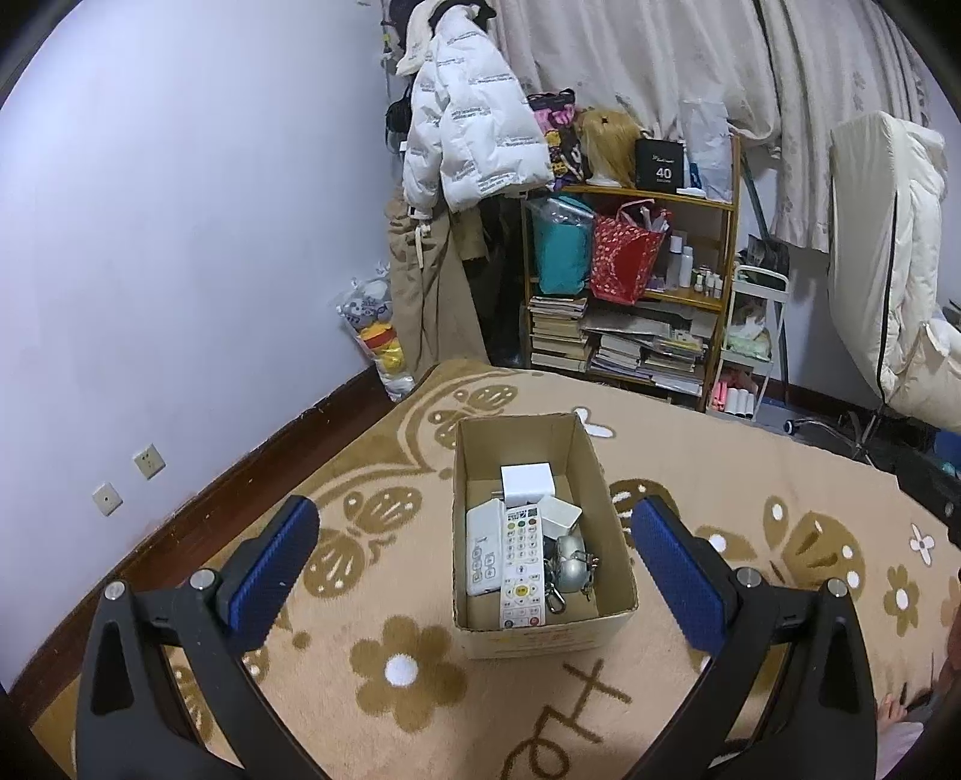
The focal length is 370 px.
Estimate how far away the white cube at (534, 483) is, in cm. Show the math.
Real size ≈ 6.3 cm
Edge pixels: (502, 487), (554, 481)
Size in the image = √((554 − 502)² + (487 − 481)²) = 52 px
Distance = focal length × real size ÷ size in the image = 370 × 6.3 ÷ 52 = 44.8 cm
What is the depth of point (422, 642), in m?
0.31
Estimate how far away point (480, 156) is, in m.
0.76
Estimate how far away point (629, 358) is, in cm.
122.3
